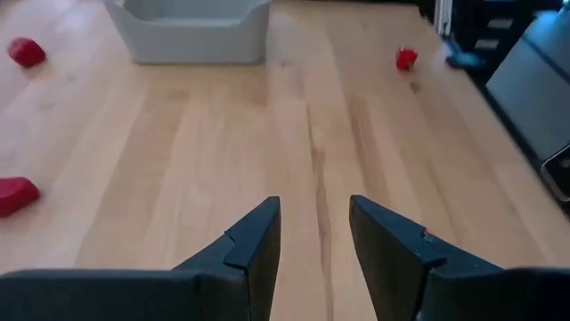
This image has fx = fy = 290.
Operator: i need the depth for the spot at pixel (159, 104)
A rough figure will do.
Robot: about 326 mm
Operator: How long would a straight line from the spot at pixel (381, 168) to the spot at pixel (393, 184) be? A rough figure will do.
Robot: about 20 mm
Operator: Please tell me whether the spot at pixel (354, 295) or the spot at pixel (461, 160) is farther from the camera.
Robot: the spot at pixel (461, 160)
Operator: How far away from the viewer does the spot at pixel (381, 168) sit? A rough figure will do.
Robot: about 286 mm
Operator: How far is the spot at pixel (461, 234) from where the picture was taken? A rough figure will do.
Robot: about 244 mm
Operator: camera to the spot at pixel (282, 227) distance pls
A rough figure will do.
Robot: about 239 mm
